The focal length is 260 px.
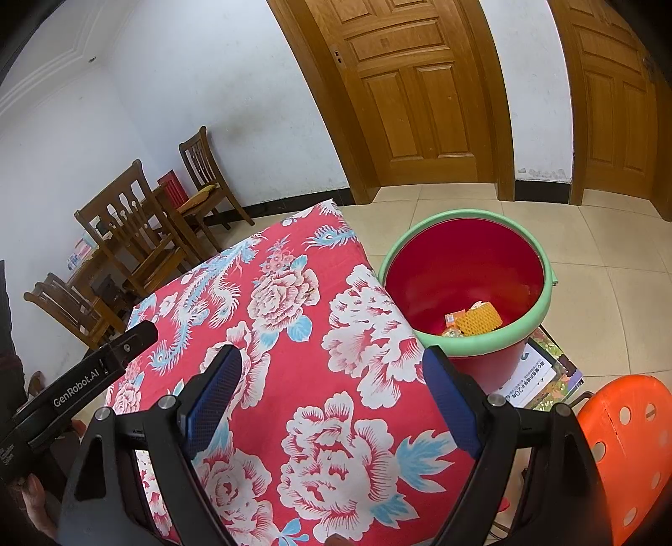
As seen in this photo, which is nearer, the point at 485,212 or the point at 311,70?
the point at 485,212

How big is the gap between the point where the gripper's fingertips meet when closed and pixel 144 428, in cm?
9.7

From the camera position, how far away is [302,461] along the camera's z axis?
7.24 inches

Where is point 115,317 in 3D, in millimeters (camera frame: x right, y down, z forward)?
(-1177, 212, 1014)

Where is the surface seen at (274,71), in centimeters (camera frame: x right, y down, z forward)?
(-33.7, -119.6, 110.8)

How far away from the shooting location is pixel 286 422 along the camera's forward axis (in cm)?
21.8

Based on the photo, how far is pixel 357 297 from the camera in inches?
11.94

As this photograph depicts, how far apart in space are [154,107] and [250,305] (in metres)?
2.45

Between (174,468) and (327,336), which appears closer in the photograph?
(174,468)

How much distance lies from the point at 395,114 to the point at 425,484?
161.7cm

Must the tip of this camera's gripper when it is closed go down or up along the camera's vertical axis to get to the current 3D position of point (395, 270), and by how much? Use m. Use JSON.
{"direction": "up", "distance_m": 0.049}

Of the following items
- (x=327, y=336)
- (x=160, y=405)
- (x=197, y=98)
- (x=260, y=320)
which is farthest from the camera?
(x=197, y=98)

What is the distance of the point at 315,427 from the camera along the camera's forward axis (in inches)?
8.11

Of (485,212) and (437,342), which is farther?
(485,212)

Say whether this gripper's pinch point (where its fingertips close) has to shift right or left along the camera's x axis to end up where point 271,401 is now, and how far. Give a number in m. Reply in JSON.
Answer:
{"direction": "left", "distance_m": 0.065}

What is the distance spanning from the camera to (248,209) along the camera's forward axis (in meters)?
2.10

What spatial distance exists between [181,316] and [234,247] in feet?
0.63

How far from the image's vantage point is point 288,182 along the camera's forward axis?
1736 mm

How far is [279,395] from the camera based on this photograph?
243 mm

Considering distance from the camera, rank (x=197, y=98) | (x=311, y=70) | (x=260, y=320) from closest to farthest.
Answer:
(x=260, y=320), (x=311, y=70), (x=197, y=98)

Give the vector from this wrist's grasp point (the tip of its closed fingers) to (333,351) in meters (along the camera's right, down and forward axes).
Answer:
(-0.001, 0.039, 0.131)

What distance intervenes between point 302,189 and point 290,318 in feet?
5.20

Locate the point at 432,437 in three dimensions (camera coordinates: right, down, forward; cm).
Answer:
(7.8, 12.5, 16.4)

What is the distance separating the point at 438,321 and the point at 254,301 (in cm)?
35.6

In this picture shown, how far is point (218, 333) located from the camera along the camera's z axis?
0.35 metres

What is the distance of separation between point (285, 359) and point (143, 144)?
2.94m

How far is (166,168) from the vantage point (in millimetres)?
2045
